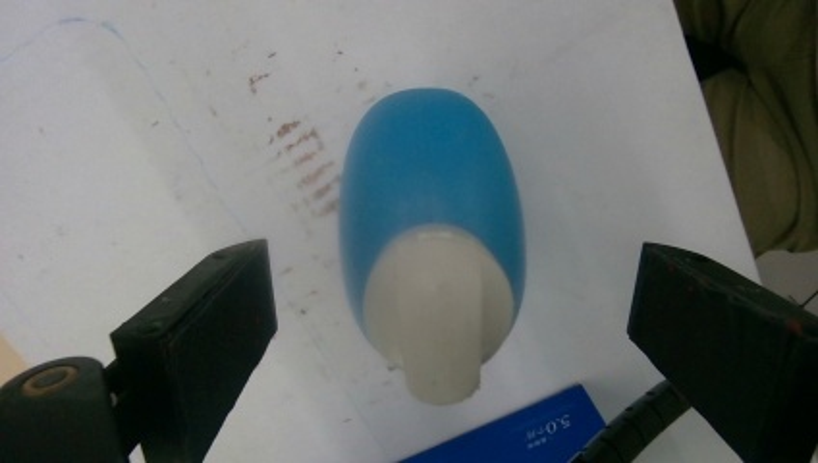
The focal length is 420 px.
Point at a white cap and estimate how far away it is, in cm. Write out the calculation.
Location: (438, 299)
Endpoints: (390, 246), (482, 362)
Apparent size = sqrt((482 - 390)^2 + (362 - 246)^2) = 148 px
Physical size ≈ 3.1 cm
Depth = focal length * physical size / apparent size = 420 * 3.1 / 148 = 8.8 cm
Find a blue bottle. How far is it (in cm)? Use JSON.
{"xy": [433, 240], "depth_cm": 9.0}
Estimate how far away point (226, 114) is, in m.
0.262
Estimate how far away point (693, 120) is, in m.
0.260
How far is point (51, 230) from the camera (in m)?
0.283
